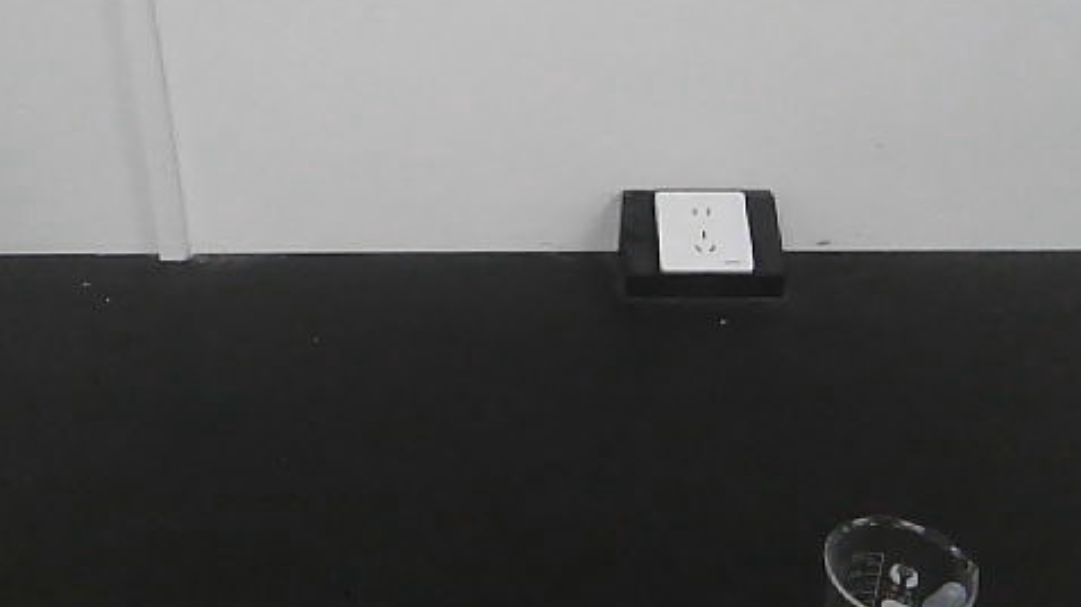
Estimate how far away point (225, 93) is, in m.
1.031
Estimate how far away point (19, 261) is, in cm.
109.8
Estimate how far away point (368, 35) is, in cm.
100.9
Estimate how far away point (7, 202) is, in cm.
108.6
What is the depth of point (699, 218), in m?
1.038
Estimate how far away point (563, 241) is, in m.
1.104
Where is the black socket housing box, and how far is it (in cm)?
(674, 243), 102.7 cm
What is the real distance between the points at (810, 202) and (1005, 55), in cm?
22.5
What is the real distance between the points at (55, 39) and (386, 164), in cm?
32.1
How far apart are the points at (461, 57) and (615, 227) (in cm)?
22.4
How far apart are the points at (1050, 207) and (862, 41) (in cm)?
27.1
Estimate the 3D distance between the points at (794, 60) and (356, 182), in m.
0.423
